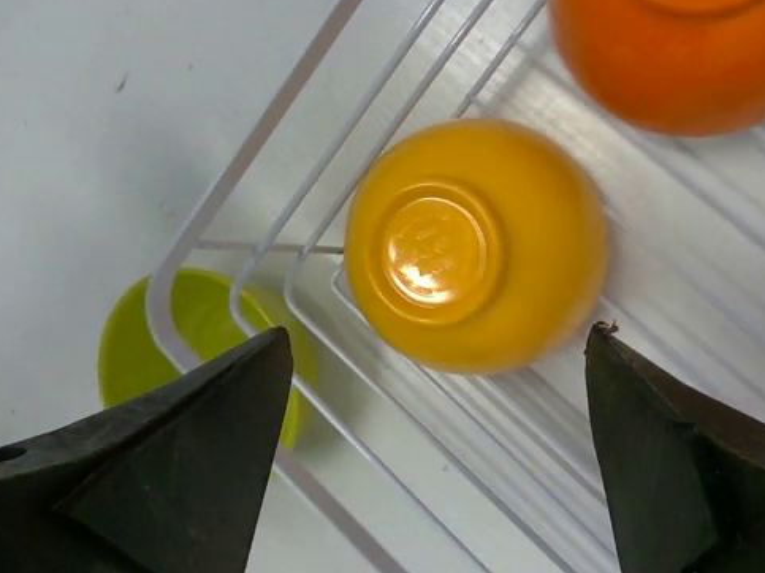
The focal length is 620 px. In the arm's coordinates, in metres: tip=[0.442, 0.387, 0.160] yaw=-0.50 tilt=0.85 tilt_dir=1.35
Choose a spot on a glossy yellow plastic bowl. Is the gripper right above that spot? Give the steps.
Glossy yellow plastic bowl: at (479, 242)
Spot straight below the gripper: (504, 307)
Error right in the image ≈ -0.008 m
Error up in the image ≈ 0.022 m
Image right, in the arm's axes = (cos(yaw), sin(yaw)) = (cos(-0.50), sin(-0.50)) = (0.878, -0.479)
Image up, in the arm's axes = (-sin(yaw), cos(yaw)) = (0.479, 0.878)
Move = error right · image right + error up · image up = -0.008 · (0.878, -0.479) + 0.022 · (0.479, 0.878) = (0.004, 0.023) m
Goal = tip + move = (0.442, 0.387) + (0.004, 0.023) = (0.446, 0.410) m
Distance to move = √(0.004² + 0.023²) = 0.023 m
Lined up (within 0.02 m)? 0.023 ≥ 0.02, so no
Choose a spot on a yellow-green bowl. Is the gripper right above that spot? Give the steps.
Yellow-green bowl: at (133, 366)
Spot straight below the gripper: (504, 307)
Error right in the image ≈ -0.204 m
Error up in the image ≈ -0.044 m
Image right, in the arm's axes = (cos(yaw), sin(yaw)) = (cos(-0.50), sin(-0.50)) = (0.878, -0.479)
Image up, in the arm's axes = (-sin(yaw), cos(yaw)) = (0.479, 0.878)
Move = error right · image right + error up · image up = -0.204 · (0.878, -0.479) + (-0.044) · (0.479, 0.878) = (-0.200, 0.059) m
Goal = tip + move = (0.442, 0.387) + (-0.200, 0.059) = (0.242, 0.446) m
Distance to move = √((-0.200)² + 0.059²) = 0.209 m
Lined up (within 0.02 m)? 0.209 ≥ 0.02, so no
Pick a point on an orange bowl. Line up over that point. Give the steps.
Orange bowl: at (707, 8)
Spot straight below the gripper: (504, 307)
Error right in the image ≈ 0.063 m
Error up in the image ≈ 0.094 m
Image right, in the arm's axes = (cos(yaw), sin(yaw)) = (cos(-0.50), sin(-0.50)) = (0.878, -0.479)
Image up, in the arm's axes = (-sin(yaw), cos(yaw)) = (0.479, 0.878)
Move = error right · image right + error up · image up = 0.063 · (0.878, -0.479) + 0.094 · (0.479, 0.878) = (0.100, 0.052) m
Goal = tip + move = (0.442, 0.387) + (0.100, 0.052) = (0.542, 0.439) m
Distance to move = √(0.100² + 0.052²) = 0.113 m
Already lined up (within 0.02 m)? 0.113 ≥ 0.02, so no
